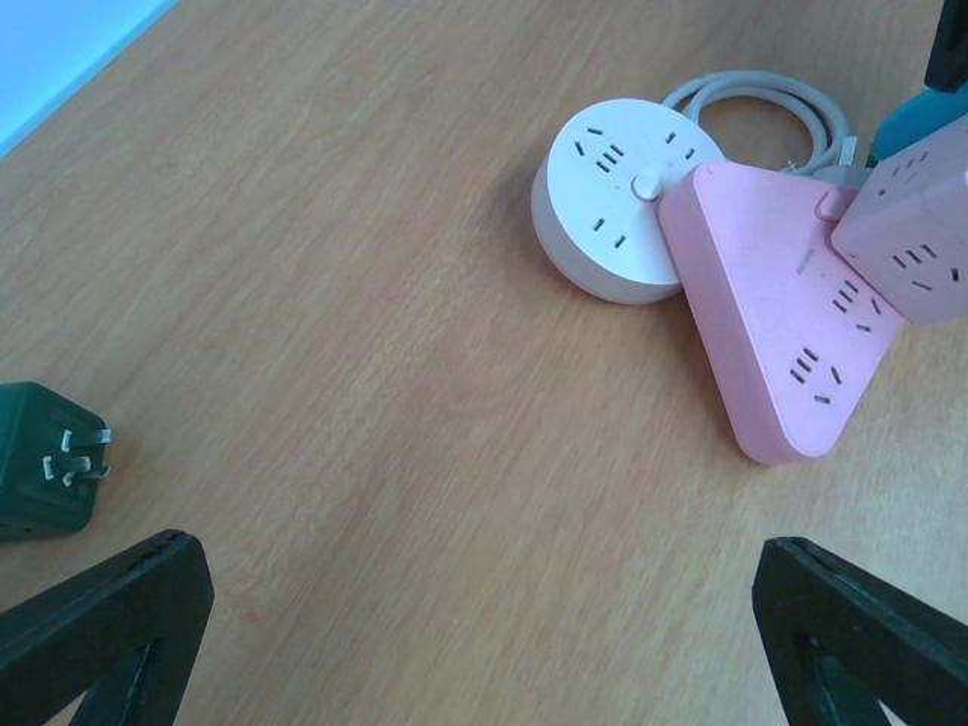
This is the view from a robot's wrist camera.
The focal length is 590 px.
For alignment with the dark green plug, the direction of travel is left.
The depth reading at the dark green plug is 256 millimeters.
